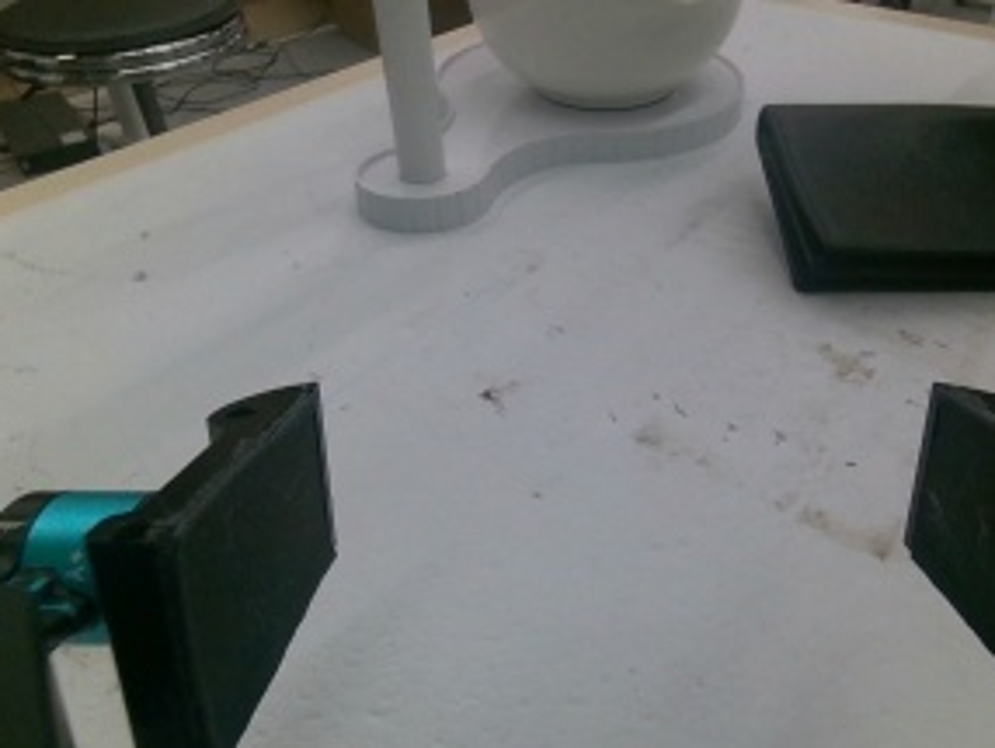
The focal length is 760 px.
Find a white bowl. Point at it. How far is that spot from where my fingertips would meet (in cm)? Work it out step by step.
Where the fingertips would meet: pixel (618, 467), depth ≈ 11.4 cm
White bowl: pixel (600, 53), depth ≈ 34.0 cm
Forward = object depth - fingertip depth = 34.0 - 11.4 = 22.6 cm
Right of the fingertips ≈ 1.1 cm
Down from the fingertips ≈ -17.2 cm
Distance = √(forward² + right² + down²) = √(22.6² + 1.1² + (-17.2)²) = 28.4 cm
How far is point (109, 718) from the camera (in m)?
0.160
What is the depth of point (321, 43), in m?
2.520
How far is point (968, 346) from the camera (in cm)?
25.8
